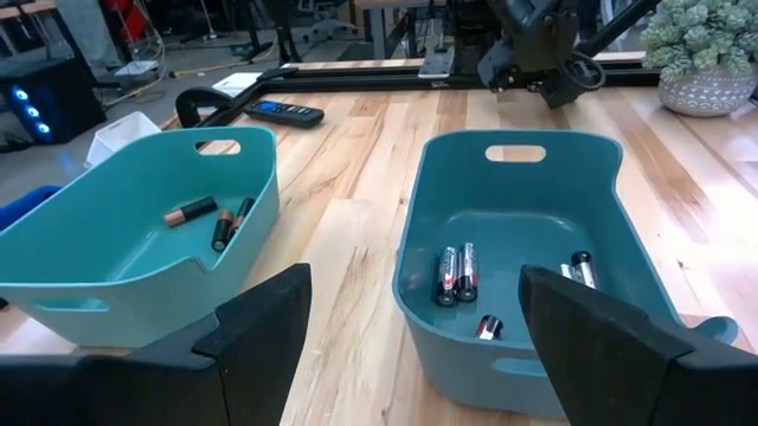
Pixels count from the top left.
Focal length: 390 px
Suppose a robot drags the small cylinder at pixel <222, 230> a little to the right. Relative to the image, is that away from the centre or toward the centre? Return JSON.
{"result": "toward the centre"}
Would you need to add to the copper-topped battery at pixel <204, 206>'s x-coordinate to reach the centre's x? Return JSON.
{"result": "yes"}
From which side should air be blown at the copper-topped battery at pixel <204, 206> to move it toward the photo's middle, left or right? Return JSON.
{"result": "left"}
